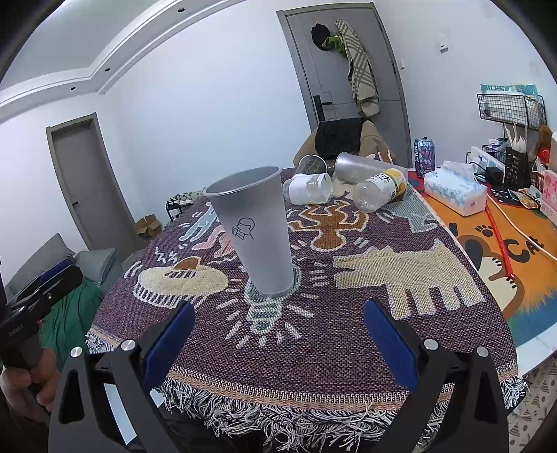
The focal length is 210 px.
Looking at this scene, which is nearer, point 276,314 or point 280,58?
point 276,314

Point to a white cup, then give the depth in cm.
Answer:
[308, 188], 45.9 cm

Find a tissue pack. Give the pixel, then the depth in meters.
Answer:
(454, 192), 0.307 meters

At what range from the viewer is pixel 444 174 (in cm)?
34.8

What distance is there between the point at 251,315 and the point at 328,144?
105.2 cm

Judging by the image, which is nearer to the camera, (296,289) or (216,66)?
(296,289)

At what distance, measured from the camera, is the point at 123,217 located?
235.0 cm

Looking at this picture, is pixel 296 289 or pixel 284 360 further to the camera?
pixel 296 289

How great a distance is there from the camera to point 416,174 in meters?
0.521

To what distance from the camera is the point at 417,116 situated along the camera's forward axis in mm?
1222

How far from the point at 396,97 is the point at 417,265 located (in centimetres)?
186.9

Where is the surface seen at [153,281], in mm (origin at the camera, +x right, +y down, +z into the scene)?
(-244, 85, 361)

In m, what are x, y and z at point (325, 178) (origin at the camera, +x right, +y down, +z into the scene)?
(0.106, -0.134, 0.457)

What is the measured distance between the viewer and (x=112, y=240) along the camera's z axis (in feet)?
7.170

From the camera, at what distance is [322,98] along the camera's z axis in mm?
1511

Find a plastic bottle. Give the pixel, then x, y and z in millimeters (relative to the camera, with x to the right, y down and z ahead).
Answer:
[379,190], at (192, -90, 365)

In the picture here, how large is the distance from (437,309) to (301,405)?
171mm

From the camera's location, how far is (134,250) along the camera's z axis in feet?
8.359

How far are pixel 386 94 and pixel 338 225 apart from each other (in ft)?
5.756

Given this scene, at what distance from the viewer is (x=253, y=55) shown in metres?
1.370
